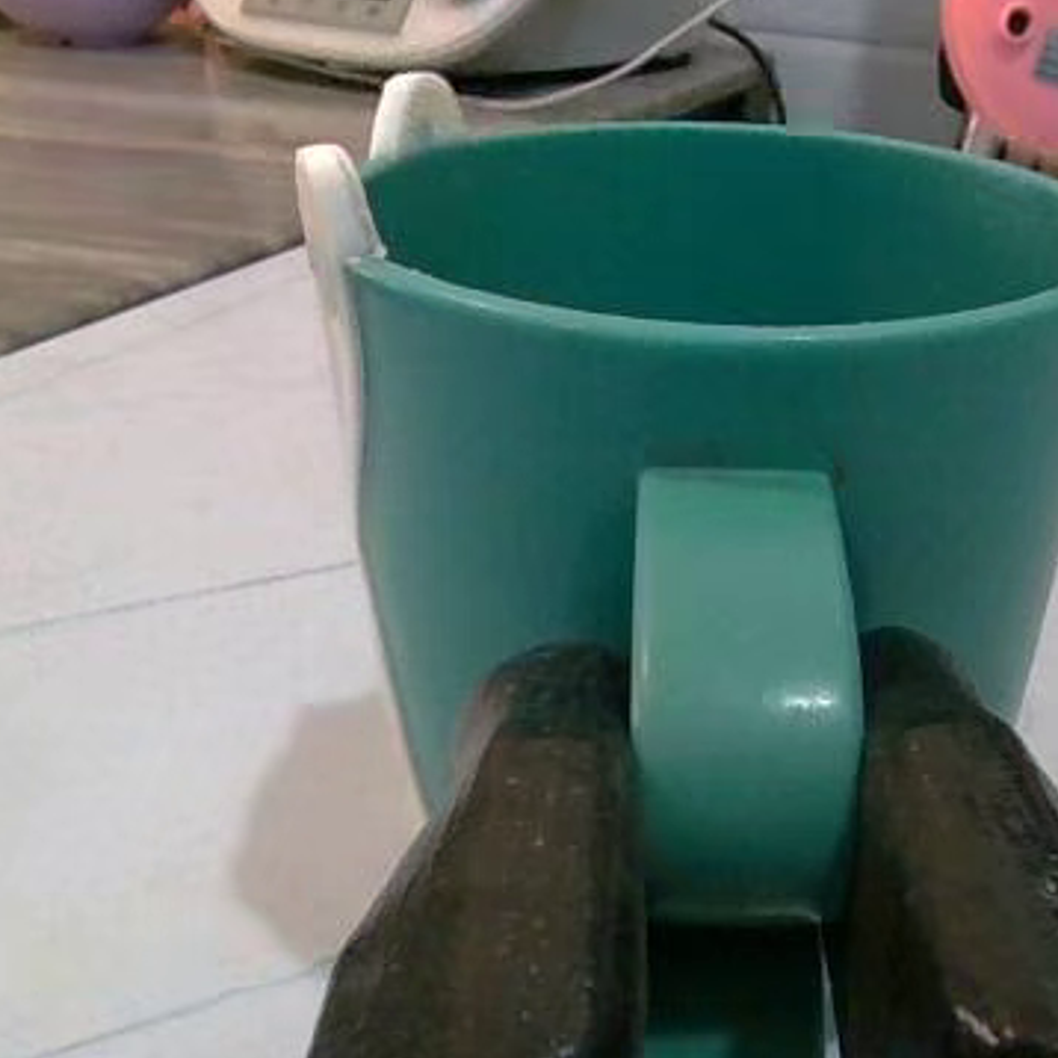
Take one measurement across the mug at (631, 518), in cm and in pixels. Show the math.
Physical span ≈ 7.6 cm
Endpoints: (354, 448), (1039, 621)
Span in pixels = sqrt((1039 - 354)^2 + (621 - 448)^2) = 707 px
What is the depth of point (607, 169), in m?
0.162
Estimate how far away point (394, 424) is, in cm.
10.9
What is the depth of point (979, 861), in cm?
6.6
